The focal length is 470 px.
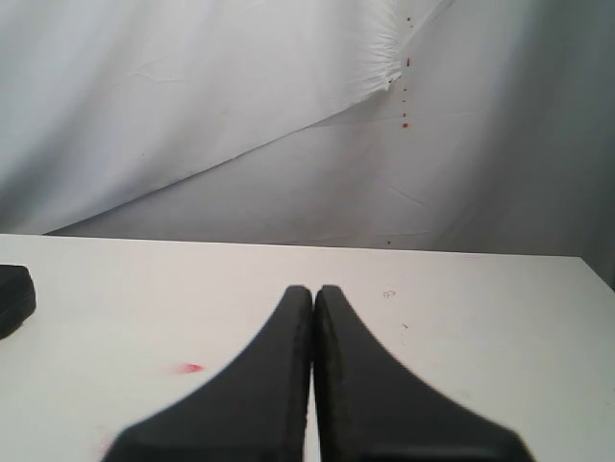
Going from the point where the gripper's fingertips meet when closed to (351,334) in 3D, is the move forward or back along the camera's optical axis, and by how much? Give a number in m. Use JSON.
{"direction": "back", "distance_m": 0.030}

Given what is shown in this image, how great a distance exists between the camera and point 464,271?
63.9cm

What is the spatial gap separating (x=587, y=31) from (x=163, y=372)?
0.881 meters

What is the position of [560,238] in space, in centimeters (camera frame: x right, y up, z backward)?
(51.8, -5.3, -97.3)

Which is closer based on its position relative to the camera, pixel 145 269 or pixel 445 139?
pixel 145 269

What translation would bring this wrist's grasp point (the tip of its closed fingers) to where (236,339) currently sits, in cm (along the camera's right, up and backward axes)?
(-7.5, -10.1, -38.2)

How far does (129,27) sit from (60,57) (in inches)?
5.58

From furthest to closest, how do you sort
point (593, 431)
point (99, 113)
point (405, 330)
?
1. point (99, 113)
2. point (405, 330)
3. point (593, 431)

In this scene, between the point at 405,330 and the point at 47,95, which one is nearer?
the point at 405,330

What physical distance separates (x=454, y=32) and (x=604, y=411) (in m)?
0.674

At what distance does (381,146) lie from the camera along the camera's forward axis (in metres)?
0.933

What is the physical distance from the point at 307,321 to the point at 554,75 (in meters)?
0.938

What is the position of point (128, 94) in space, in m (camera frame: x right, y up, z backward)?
(-0.345, 0.227, -0.924)

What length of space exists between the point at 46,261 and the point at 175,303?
236mm

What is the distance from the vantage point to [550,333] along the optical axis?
51.3 cm

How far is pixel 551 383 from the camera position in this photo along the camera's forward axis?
0.442 meters

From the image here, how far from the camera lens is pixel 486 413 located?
0.408m

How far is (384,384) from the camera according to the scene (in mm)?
72

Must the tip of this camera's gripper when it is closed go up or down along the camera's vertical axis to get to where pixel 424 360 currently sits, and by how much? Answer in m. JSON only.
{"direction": "down", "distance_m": 0.113}

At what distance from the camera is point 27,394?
428mm

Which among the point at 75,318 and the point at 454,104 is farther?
the point at 454,104

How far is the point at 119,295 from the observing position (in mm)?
584

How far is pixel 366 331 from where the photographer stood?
92mm

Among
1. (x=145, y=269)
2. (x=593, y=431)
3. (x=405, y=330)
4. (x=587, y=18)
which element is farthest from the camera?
(x=587, y=18)

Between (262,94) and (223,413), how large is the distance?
0.887 m

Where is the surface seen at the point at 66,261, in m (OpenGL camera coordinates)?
(-0.337, -0.069, -0.672)

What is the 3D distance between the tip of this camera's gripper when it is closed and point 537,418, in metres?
0.369
